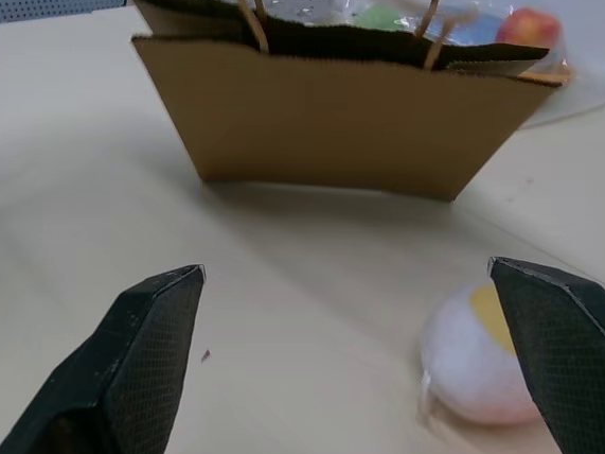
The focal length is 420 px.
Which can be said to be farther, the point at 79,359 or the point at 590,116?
the point at 590,116

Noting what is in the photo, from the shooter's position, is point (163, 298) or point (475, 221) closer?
point (163, 298)

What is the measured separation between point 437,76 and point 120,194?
0.751ft

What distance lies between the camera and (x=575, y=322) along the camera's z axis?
6.9cm

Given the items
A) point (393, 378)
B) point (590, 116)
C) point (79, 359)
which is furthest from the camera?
point (590, 116)

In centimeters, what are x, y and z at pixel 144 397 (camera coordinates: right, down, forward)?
(-2.5, 2.7, 6.7)

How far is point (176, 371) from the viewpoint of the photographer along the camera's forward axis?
0.269ft

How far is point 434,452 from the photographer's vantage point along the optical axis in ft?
0.591

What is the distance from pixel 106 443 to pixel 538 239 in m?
0.314

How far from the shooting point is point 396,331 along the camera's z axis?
8.96 inches

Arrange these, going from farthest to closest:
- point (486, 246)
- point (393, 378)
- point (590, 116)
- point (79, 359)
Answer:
1. point (590, 116)
2. point (486, 246)
3. point (393, 378)
4. point (79, 359)

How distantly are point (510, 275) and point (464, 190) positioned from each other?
265 millimetres

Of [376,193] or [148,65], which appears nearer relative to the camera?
[148,65]

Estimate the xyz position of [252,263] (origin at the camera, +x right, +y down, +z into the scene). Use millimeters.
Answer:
(-32, 23, 267)

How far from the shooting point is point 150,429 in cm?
6.9

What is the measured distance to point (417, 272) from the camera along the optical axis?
268 mm

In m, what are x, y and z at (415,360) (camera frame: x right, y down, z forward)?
(0.058, 0.068, 0.213)

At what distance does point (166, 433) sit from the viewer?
0.252 feet

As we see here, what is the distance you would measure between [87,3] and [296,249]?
0.748 meters

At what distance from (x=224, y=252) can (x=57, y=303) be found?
0.321ft

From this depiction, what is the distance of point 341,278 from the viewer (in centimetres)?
26.1

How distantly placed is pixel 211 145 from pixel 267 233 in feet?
0.230

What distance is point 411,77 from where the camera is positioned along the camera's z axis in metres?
0.224
